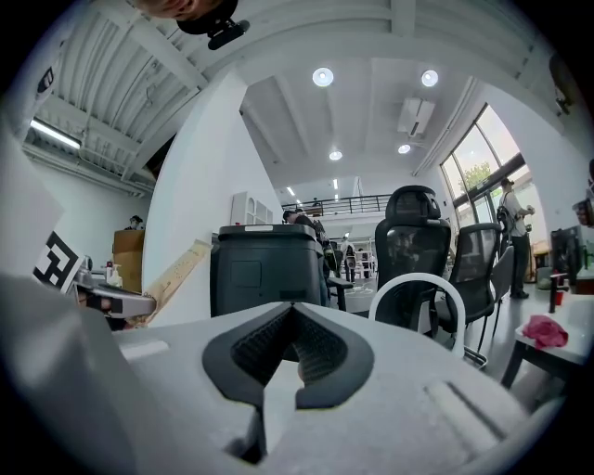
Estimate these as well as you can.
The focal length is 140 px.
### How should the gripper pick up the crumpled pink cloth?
Pinch a raised fold of the cloth gently and lift it slowly so that it doesn't snag or slip.

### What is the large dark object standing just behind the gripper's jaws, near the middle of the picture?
It is a black plastic storage bin with a lid.

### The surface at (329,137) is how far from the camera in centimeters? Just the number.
497.7

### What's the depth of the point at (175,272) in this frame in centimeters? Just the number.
20.6

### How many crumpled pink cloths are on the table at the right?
There is one crumpled pink cloth.

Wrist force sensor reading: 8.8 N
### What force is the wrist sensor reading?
8.8 N

